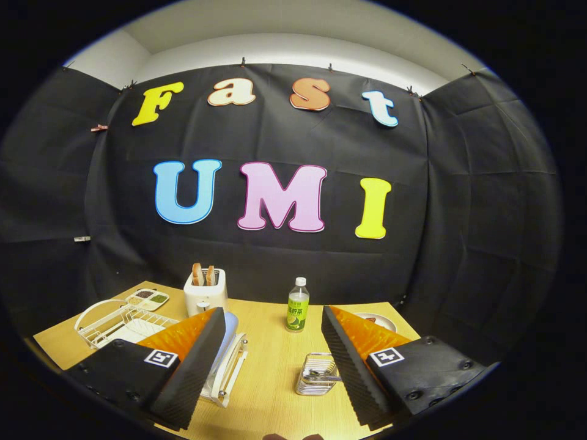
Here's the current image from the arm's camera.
Any idea how far the spot at pixel <295, 354> is from the spoon basket at <316, 373>? Around 12.5 centimeters.
Any idea how far the spot at pixel <371, 304> is from the toaster at <205, 292>? Around 63.0 centimeters.
Any idea how far the bottle at <298, 306> is from the spot at pixel <330, 279>? Around 34.5 centimeters.
Any idea how far the spot at pixel <419, 292> is from the divided dish at <148, 298>? Around 122.8 centimeters.
Any idea how far the spot at pixel <397, 228> is from the spot at pixel <364, 220>? Around 18.8 centimeters.
distance camera the divided dish at <148, 298> Around 55.0 centimeters.
Give me the depth of the toaster at <205, 292>. Around 46.5 centimeters.
